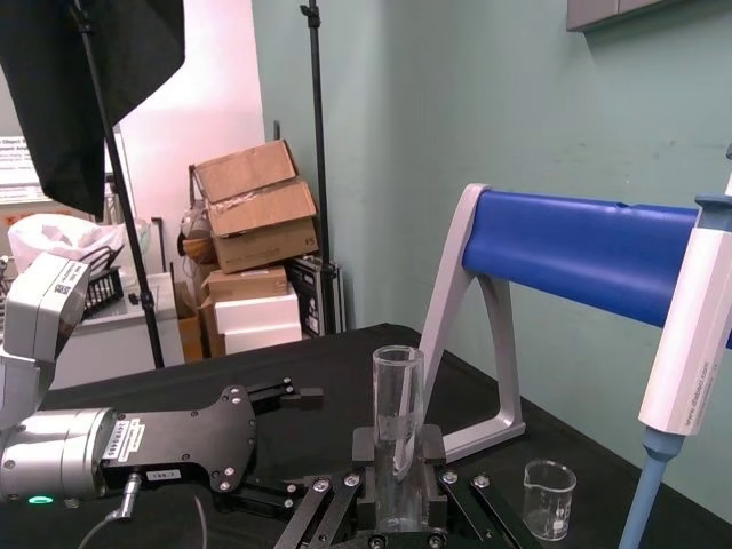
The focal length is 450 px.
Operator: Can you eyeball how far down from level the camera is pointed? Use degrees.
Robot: 16
